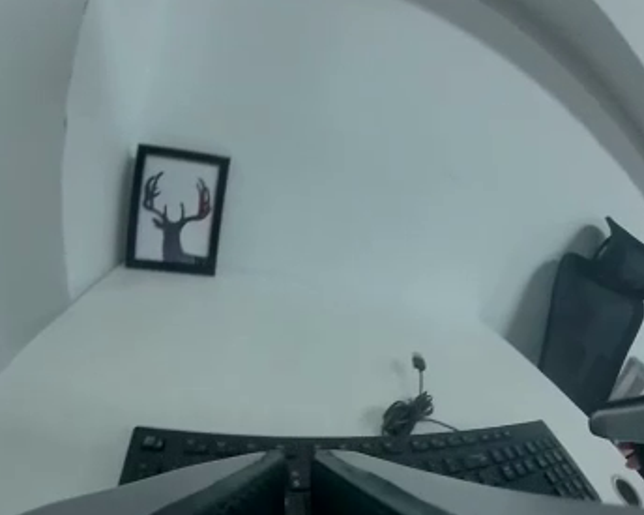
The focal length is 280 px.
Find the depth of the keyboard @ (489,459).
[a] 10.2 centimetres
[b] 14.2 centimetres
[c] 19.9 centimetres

[c] 19.9 centimetres

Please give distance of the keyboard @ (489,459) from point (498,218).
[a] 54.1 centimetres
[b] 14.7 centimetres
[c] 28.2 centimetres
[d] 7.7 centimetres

[a] 54.1 centimetres

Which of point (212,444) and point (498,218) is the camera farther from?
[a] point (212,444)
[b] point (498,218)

[b] point (498,218)

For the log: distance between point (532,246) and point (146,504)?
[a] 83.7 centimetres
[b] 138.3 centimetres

[a] 83.7 centimetres

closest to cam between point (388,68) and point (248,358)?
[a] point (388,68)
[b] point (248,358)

[b] point (248,358)

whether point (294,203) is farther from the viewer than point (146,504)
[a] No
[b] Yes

[b] Yes

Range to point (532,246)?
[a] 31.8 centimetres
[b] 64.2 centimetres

[b] 64.2 centimetres

